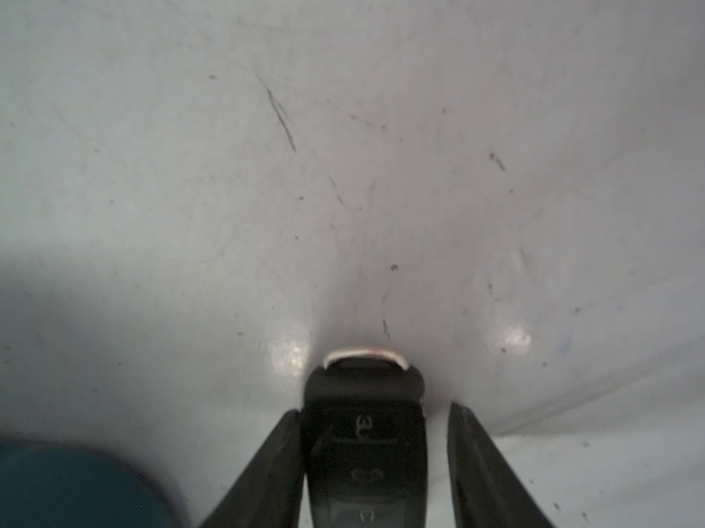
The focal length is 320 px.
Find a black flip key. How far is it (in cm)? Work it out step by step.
Location: (365, 433)
Edge pixels: (303, 439), (425, 439)
Apparent size = 425 - 303 = 122 px
True size ≈ 3.1 cm
Depth = focal length · true size / apparent size = 320 · 3.1 / 122 = 8.1 cm
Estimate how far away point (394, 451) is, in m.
0.077
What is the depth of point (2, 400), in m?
0.109
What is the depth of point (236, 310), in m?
0.091
